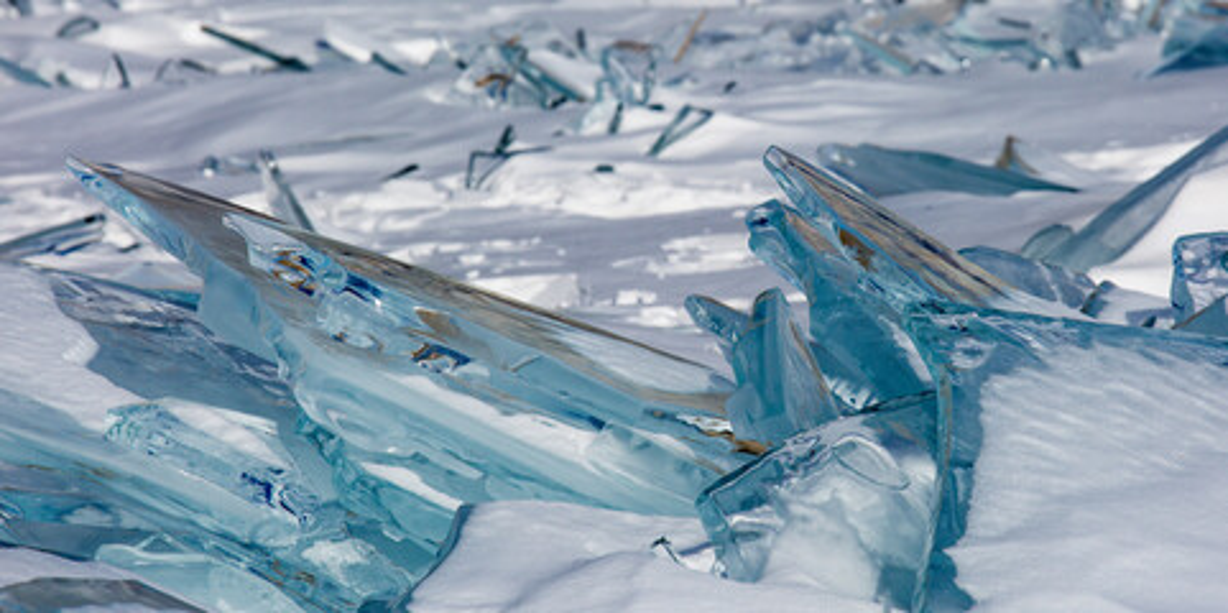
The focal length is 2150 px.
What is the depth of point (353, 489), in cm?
321.8
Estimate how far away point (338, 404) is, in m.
3.196
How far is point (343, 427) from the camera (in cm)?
320.8
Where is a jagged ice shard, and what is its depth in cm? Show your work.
Pixel: (440, 371)
Edges: (72, 167), (705, 484)
Size in the image = sqrt((705 - 72)^2 + (484 - 167)^2) = 708 px
Physical size: about 106.1 cm
Depth = focal length * physical size / size in the image = 2150 * 106.1 / 708 = 322.2 cm
